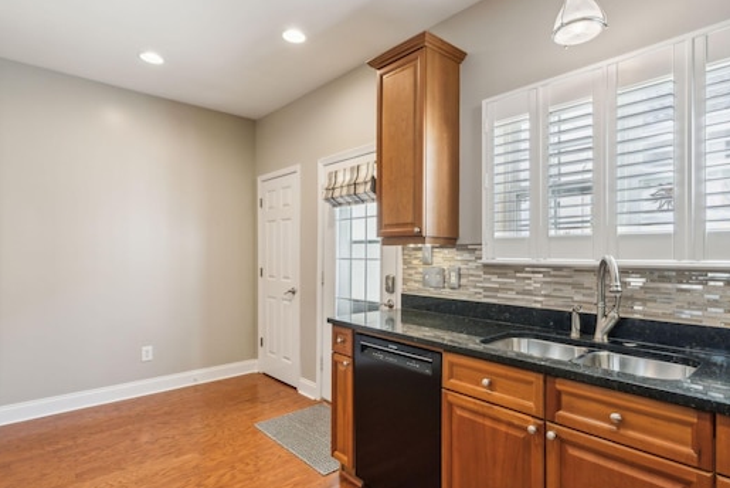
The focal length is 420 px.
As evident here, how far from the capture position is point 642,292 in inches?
68.1

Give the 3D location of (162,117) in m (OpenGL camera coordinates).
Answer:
(-1.89, 1.18, -4.10)

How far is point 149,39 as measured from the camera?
3021 mm

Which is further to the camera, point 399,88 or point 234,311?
point 234,311

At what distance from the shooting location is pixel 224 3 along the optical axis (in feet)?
8.47

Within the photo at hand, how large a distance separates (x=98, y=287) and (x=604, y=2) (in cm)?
411

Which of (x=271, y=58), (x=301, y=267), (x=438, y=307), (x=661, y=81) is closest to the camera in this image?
(x=661, y=81)

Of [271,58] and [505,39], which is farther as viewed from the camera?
[271,58]

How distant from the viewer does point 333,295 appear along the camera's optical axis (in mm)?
3568

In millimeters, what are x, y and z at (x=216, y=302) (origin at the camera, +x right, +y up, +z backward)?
(-1533, -622, -4381)

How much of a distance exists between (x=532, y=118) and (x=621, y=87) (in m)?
0.41

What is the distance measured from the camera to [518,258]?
2.10m

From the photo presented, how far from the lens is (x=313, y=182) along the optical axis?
12.5ft

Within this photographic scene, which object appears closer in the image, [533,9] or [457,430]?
[457,430]

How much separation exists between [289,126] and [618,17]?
9.68 ft

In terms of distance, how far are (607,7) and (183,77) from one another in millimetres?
3130

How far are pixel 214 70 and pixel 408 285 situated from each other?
2326mm

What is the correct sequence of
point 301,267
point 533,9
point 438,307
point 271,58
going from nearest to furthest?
point 533,9 < point 438,307 < point 271,58 < point 301,267

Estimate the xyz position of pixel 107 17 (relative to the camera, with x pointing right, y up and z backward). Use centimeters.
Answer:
(-160, 140, -278)

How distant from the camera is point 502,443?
1.53 metres

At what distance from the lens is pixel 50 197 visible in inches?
139

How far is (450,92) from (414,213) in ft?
2.43

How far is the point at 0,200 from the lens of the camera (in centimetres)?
332
